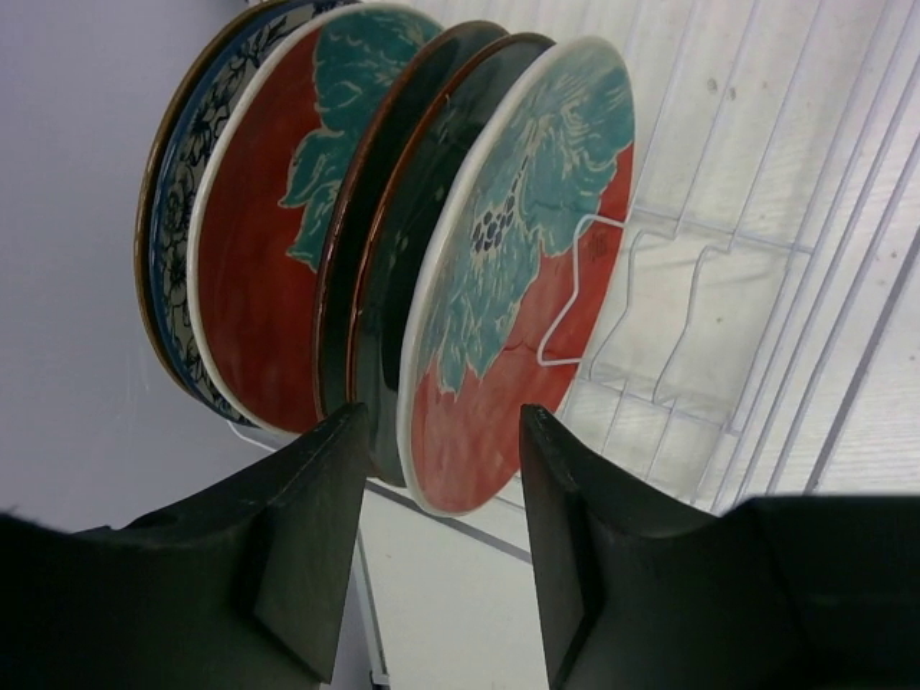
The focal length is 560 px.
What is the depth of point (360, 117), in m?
0.258
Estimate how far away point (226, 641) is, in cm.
6.6
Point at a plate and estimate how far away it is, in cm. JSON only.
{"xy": [548, 164], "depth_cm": 24.5}
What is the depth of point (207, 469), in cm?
39.3
